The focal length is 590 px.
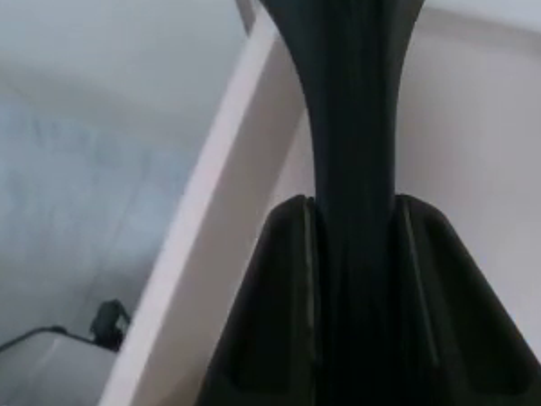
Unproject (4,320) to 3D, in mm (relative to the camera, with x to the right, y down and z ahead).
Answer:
(-411, 183, 933)

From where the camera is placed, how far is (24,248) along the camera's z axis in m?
0.95

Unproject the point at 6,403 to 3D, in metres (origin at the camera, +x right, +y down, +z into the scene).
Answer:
(-0.283, 0.216, 0.642)

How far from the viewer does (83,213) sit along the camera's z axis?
947 mm

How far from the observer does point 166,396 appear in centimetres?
40.0

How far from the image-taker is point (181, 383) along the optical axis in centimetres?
40.7

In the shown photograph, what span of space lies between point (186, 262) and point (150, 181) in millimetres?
556

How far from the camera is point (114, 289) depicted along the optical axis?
90.2 centimetres

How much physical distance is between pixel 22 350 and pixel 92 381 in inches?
3.73

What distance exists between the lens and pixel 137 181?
941 mm

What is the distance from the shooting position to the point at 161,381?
39.6cm

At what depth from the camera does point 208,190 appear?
1.365ft

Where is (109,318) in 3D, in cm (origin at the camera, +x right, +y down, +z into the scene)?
(-20.0, 14.4, 74.2)

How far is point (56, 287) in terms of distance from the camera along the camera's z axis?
0.93m
